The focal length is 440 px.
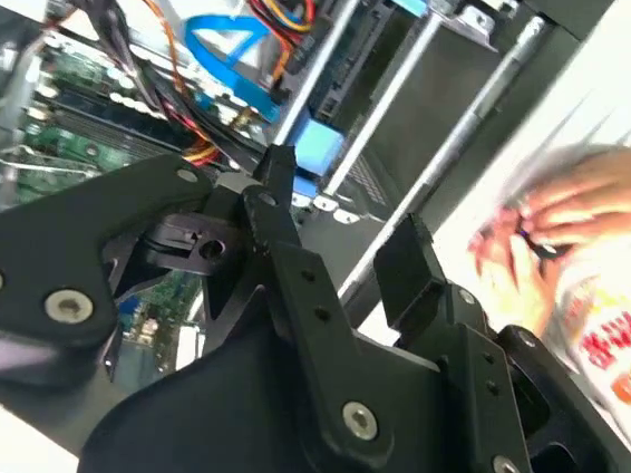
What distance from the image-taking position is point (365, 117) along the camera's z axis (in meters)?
0.233

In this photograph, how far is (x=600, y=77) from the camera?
0.416m

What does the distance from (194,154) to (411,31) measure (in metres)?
0.167

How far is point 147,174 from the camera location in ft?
0.314

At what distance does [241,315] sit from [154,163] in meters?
0.040

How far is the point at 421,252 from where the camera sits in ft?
0.433

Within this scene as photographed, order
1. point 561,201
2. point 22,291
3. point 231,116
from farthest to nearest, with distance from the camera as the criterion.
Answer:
point 561,201 → point 231,116 → point 22,291

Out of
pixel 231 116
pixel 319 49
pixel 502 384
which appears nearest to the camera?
pixel 502 384

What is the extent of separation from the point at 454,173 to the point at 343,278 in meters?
0.099

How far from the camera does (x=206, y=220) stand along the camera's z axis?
3.89 inches

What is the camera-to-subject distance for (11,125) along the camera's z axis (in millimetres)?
341

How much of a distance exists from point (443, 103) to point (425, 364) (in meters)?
0.225

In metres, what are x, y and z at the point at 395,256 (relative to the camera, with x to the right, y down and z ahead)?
(0.026, 0.006, 0.144)

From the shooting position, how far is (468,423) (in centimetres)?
7.2

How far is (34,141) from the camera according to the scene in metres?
0.340

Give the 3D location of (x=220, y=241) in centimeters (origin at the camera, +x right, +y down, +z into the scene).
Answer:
(-2.2, 0.1, 10.4)

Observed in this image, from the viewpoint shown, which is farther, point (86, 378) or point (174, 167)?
point (174, 167)

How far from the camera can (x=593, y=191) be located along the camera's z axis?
43.0cm

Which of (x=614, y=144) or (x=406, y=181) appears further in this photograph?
(x=614, y=144)

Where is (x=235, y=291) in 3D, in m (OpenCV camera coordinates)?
(-0.018, 0.012, 0.100)

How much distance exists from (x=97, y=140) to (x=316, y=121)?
20.8cm

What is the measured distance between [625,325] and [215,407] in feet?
2.483

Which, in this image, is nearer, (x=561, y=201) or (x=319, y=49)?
(x=319, y=49)
